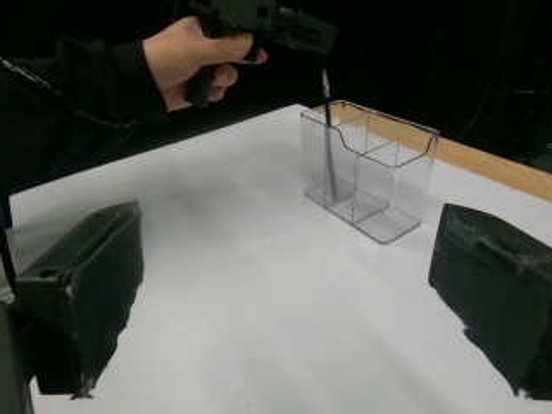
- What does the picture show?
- A hand holds a dark device near a clear divided container with a slim item standing in it, with two dark gripper jaws in the foreground.
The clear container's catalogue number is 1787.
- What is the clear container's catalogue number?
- 1787
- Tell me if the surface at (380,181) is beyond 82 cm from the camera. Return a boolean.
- False
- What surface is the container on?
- It stands on a white tabletop.
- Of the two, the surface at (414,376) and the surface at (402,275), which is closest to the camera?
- The surface at (414,376).
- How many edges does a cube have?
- Twelve
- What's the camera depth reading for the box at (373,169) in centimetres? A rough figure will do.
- 34 cm.
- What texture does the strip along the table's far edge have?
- Light wood grain
